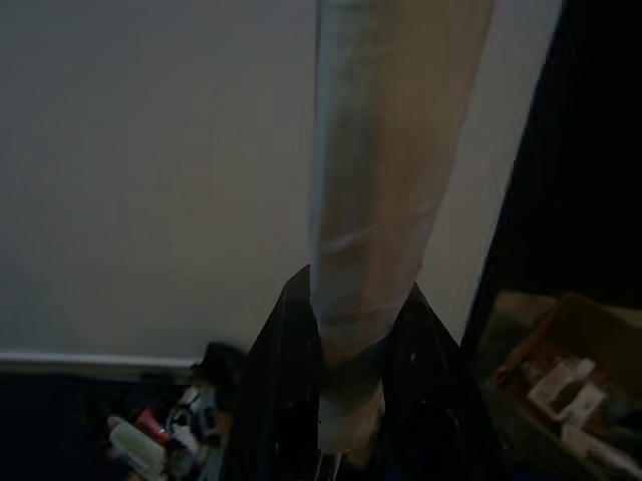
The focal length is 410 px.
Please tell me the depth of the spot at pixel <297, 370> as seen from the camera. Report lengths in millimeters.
65
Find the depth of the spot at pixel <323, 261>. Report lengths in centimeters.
6.5
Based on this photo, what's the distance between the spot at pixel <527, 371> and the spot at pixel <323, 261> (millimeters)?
842
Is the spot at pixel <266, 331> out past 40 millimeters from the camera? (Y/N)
Y
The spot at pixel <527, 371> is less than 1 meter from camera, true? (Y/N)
Y
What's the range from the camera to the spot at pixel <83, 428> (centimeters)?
69.9
